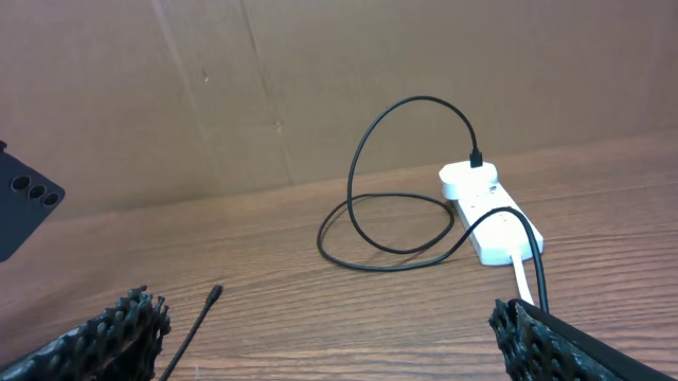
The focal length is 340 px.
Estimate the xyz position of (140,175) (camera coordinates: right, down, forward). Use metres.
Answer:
(-0.395, -0.028, 0.690)

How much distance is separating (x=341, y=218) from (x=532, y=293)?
266 millimetres

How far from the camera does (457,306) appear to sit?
32.2 cm

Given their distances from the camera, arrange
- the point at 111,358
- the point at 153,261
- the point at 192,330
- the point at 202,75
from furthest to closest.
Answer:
the point at 202,75 > the point at 153,261 > the point at 192,330 > the point at 111,358

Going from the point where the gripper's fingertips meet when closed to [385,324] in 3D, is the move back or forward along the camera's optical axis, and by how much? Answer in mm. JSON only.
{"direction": "forward", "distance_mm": 225}

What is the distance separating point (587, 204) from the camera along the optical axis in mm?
419

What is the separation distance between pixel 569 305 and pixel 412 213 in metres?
0.221

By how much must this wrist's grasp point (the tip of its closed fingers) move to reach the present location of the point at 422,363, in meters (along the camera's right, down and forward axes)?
(0.070, 0.107, 0.183)

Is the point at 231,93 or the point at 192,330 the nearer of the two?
the point at 192,330

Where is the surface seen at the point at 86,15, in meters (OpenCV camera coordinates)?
(-0.415, -0.289, 0.566)

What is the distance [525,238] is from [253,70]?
476 millimetres

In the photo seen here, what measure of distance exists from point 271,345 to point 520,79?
0.529 meters

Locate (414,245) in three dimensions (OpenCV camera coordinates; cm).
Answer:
(9.6, 6.8, 41.8)

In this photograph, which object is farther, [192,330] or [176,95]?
[176,95]

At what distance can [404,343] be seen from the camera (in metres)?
0.297

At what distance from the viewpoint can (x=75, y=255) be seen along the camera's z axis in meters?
0.581

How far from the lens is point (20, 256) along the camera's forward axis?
62.3 cm

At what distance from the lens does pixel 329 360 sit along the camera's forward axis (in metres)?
0.297

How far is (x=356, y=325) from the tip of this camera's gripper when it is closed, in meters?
0.250

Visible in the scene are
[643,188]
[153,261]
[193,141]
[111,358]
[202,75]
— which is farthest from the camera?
[193,141]

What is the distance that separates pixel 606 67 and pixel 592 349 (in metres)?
0.631

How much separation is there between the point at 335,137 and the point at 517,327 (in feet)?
1.792

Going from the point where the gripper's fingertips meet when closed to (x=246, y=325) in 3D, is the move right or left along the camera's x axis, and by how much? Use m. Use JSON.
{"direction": "left", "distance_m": 0.092}

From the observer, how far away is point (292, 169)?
0.653 m

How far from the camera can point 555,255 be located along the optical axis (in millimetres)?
354

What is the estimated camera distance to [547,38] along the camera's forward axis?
0.517 metres

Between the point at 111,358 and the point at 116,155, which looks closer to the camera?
the point at 111,358
